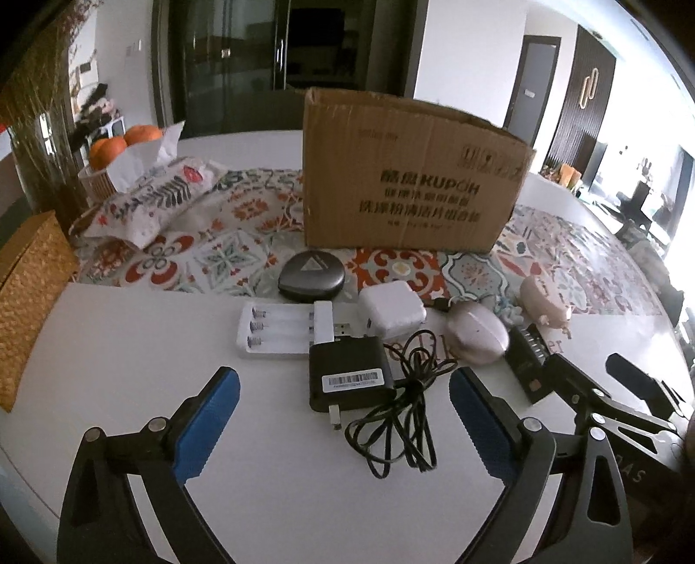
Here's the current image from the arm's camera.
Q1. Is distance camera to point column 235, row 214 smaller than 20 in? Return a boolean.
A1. true

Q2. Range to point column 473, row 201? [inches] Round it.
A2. 9

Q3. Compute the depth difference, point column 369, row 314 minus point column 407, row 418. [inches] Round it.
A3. 2

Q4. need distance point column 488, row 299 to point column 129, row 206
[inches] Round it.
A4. 16

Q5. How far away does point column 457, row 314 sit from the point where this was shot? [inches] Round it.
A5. 8

